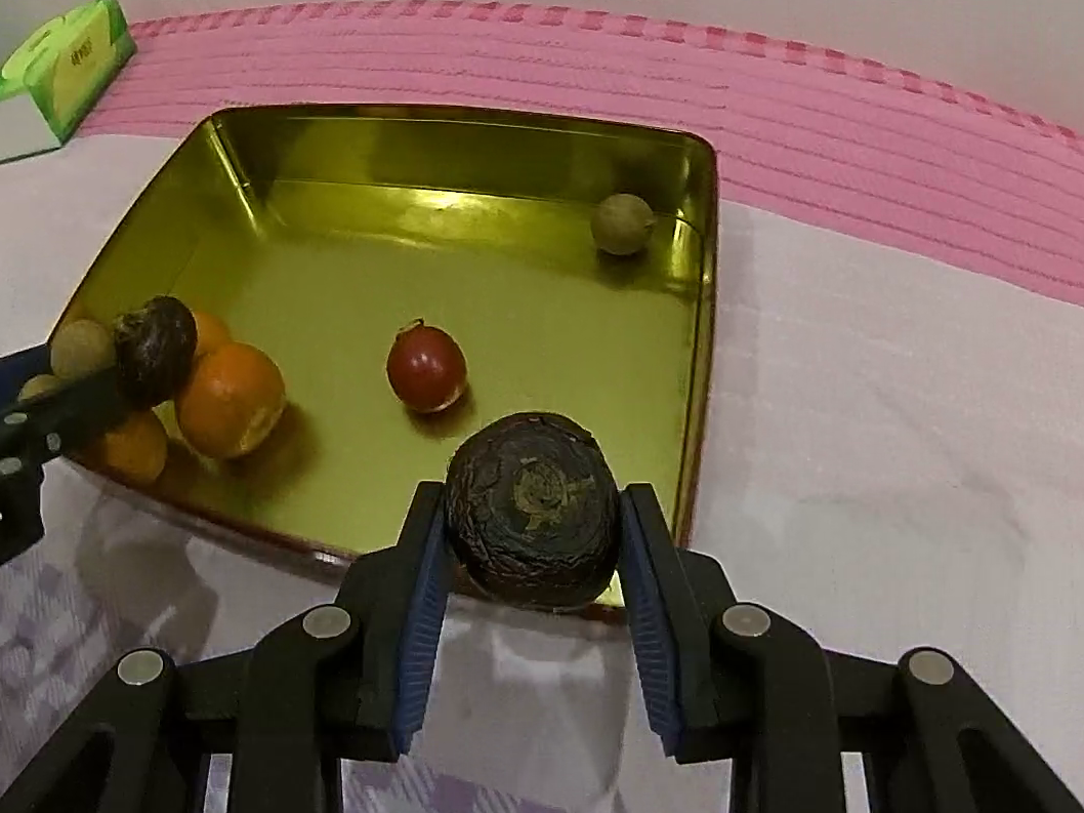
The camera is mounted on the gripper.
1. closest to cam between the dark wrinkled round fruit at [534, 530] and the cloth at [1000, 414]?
the dark wrinkled round fruit
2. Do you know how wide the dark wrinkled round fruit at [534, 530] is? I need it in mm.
31 millimetres
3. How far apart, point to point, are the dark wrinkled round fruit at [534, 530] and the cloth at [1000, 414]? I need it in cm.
21.6 centimetres
